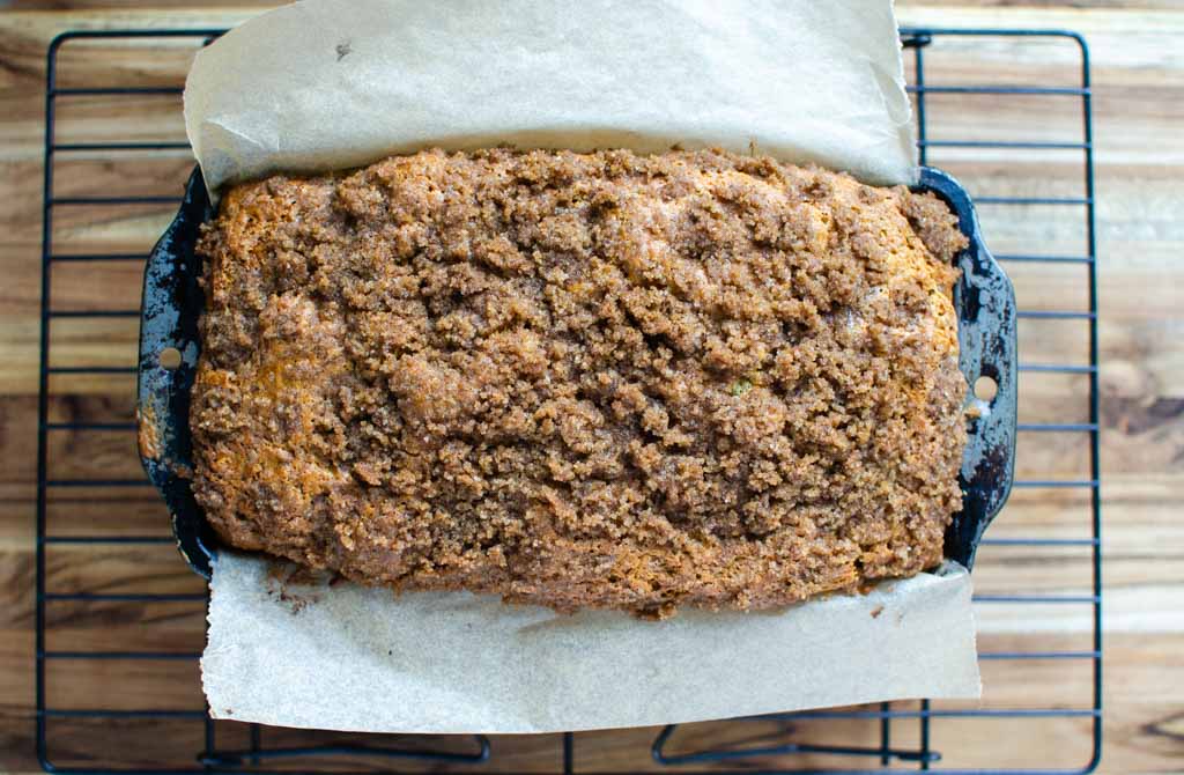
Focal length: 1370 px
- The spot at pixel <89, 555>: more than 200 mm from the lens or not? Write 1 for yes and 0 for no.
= 1
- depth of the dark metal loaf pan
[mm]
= 423
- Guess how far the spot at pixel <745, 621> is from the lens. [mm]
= 432
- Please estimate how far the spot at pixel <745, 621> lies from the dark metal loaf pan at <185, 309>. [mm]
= 199
